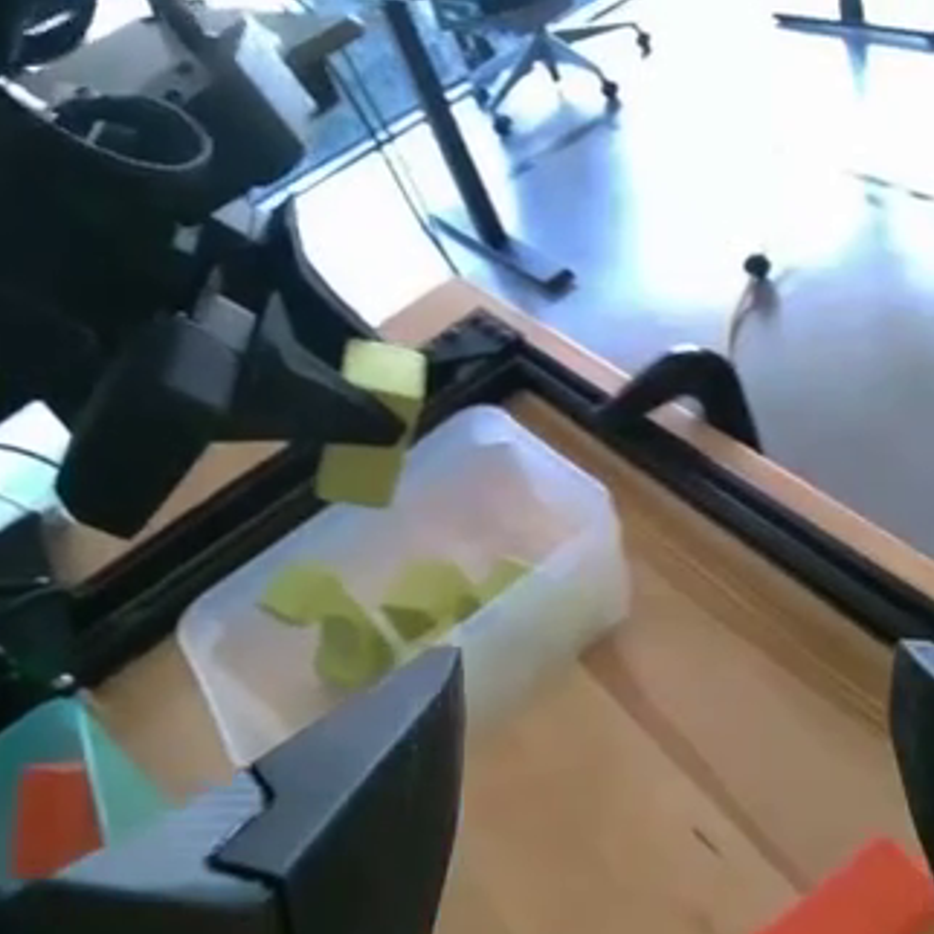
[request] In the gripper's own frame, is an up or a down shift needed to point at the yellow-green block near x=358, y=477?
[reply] Down
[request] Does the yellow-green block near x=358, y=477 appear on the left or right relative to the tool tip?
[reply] Left
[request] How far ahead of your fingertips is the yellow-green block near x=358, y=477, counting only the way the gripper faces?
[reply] 26.3 centimetres
